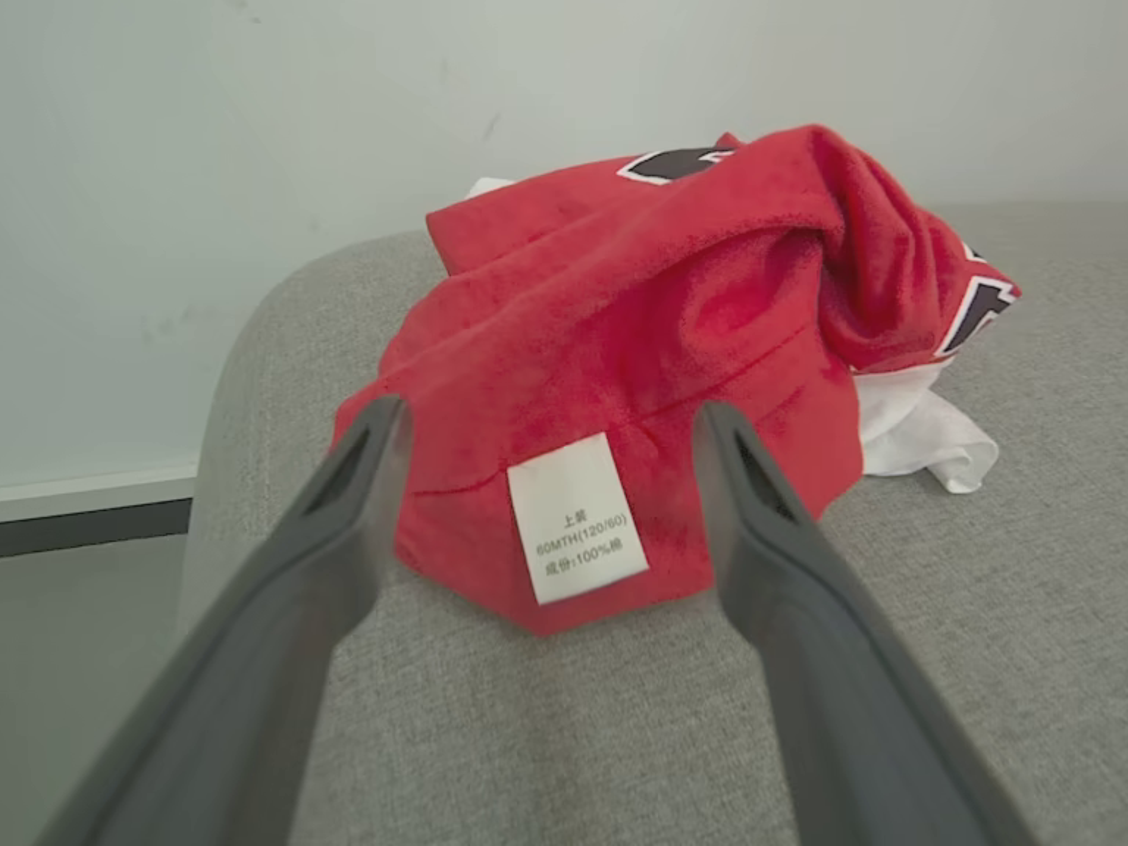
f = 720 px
how wide would u say the small white printed label at pixel (580,539) is Answer: 0.026 m
